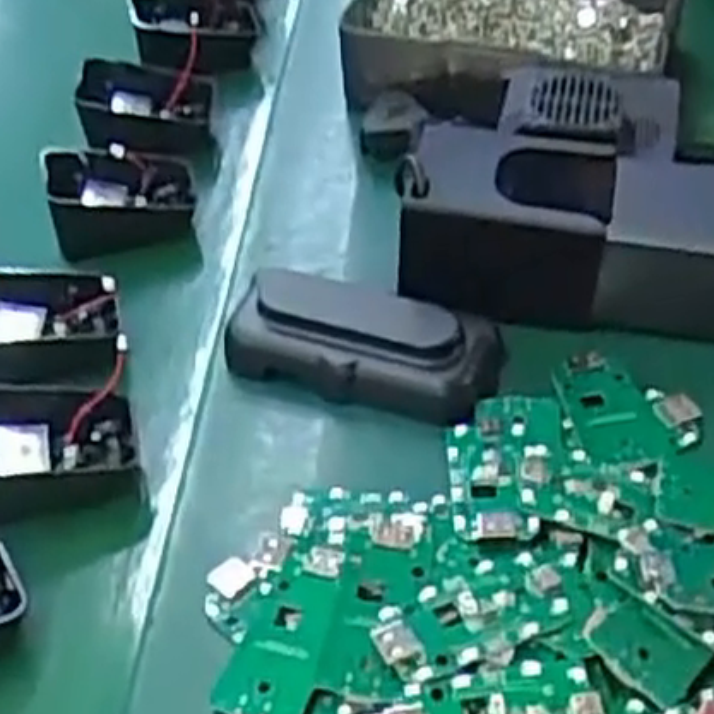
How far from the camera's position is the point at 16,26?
852 mm

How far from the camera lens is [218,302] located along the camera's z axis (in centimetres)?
54.7

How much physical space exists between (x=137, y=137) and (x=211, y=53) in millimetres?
106

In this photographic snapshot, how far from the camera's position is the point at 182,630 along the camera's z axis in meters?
0.417

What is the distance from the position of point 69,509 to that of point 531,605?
0.174m

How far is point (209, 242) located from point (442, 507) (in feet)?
0.688

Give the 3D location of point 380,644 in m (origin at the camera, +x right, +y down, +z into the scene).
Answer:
(0.008, 0.090, 0.386)

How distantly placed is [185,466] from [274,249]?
0.422 feet

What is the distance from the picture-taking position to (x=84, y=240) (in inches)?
22.40

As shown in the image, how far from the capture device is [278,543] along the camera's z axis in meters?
0.429

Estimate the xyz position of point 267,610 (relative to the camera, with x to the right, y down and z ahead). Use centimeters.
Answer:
(-3.0, 8.4, 41.0)

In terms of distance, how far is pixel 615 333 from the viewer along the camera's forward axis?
0.501m

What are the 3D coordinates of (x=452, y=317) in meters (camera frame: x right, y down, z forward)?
(0.038, -0.016, 0.481)

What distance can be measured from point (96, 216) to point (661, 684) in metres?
0.323

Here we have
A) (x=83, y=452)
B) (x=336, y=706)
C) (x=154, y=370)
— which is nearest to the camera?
(x=336, y=706)

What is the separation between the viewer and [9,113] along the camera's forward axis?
935 millimetres

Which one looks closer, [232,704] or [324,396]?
[232,704]

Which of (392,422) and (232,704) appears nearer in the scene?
(232,704)

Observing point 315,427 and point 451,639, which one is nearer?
point 451,639

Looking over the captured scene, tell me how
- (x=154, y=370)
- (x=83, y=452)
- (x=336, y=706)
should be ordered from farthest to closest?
(x=154, y=370) > (x=83, y=452) > (x=336, y=706)

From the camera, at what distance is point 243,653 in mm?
399

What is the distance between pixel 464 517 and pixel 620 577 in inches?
2.21

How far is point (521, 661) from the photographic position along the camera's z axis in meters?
0.384
